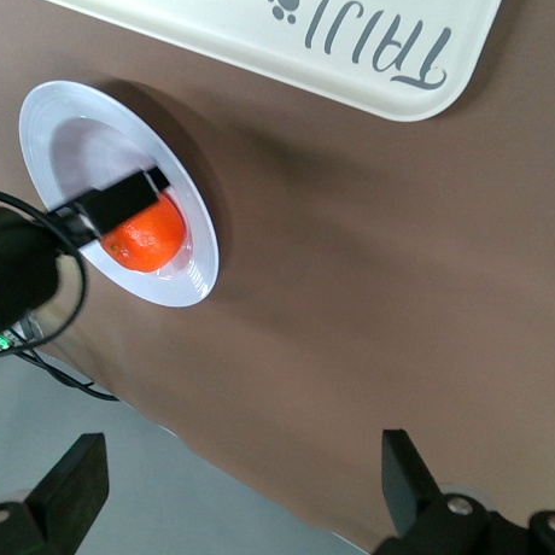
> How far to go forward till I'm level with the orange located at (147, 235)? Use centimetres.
22.4 cm
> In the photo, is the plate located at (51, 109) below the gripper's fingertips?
no
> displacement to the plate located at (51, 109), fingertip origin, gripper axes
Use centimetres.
16.6 cm to the left; 16.0 cm up; 22.6 cm forward
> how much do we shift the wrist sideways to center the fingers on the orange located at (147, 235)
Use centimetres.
9.2 cm to the left
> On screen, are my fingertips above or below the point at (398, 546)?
above
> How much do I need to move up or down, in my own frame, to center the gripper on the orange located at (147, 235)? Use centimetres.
6.0 cm up
